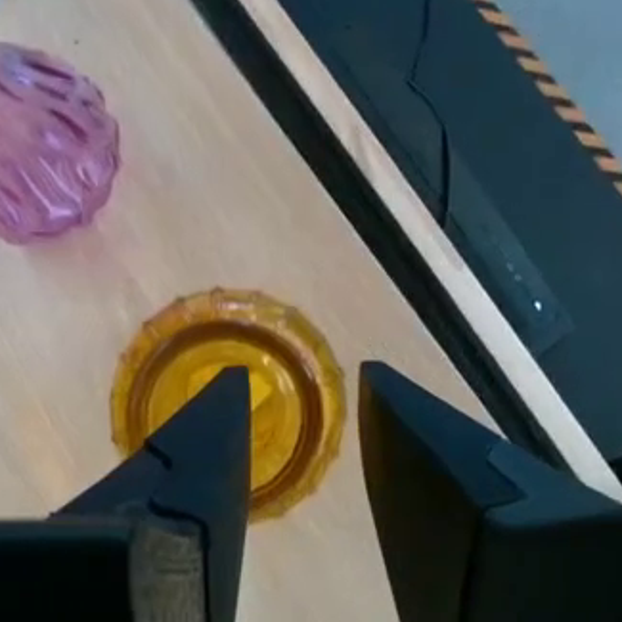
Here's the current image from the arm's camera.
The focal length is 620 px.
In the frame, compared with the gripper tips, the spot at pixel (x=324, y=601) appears lower.
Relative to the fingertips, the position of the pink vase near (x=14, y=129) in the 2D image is higher.
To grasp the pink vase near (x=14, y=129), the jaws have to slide left.
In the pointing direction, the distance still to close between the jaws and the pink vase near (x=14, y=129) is 7.3 centimeters.
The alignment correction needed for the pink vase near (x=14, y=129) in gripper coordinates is 7.2 centimeters left and 3.7 centimeters up.
